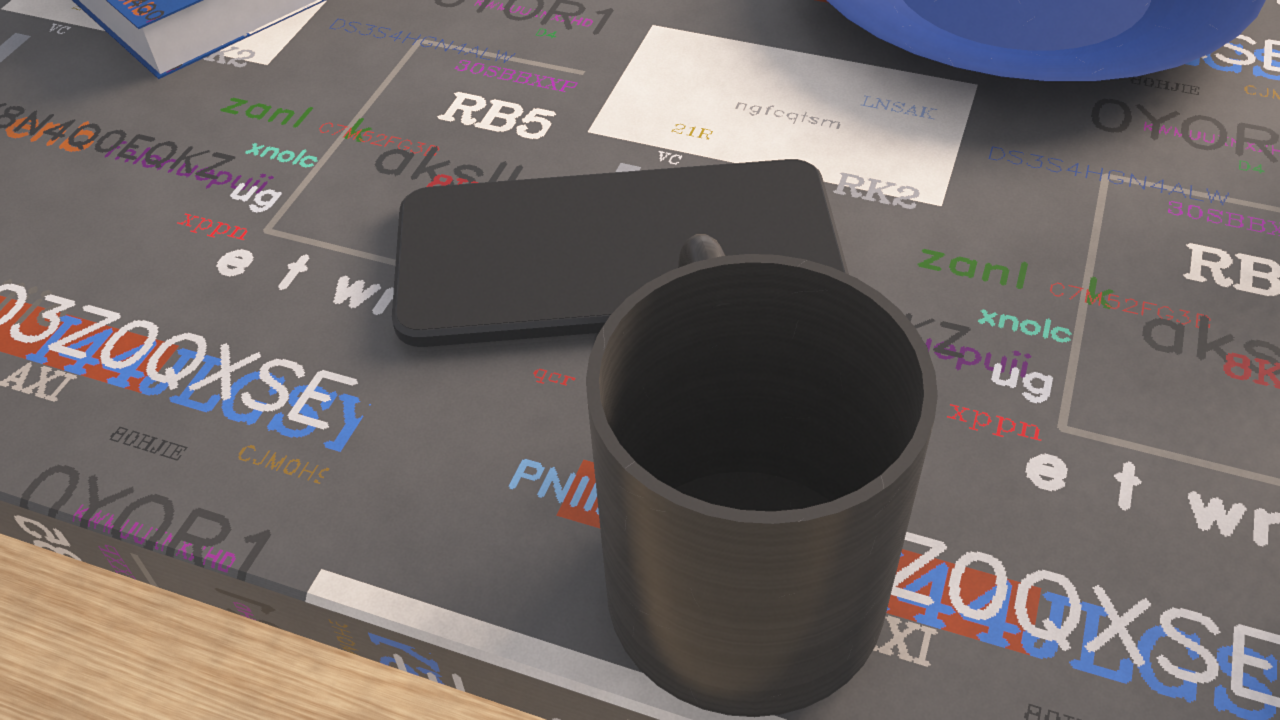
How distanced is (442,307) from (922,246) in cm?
17.1

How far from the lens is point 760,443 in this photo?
0.356 m

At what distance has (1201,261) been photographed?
16.73 inches

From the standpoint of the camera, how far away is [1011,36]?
1.669 ft

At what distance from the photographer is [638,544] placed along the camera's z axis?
279 millimetres

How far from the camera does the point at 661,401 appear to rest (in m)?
0.329

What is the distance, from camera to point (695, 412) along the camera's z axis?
13.43 inches

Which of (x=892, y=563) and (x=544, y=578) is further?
(x=544, y=578)

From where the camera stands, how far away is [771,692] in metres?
0.310

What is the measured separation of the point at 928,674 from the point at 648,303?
128mm

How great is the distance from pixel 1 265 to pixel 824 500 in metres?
0.309

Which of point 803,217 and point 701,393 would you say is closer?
point 701,393

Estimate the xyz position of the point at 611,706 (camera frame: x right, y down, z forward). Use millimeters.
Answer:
(-8, 94, 328)

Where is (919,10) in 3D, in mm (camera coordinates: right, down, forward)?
(121, -151, 523)

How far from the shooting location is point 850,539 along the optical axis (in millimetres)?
263

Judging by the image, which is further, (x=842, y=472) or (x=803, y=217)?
(x=803, y=217)

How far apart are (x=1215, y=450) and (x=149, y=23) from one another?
43.2 cm
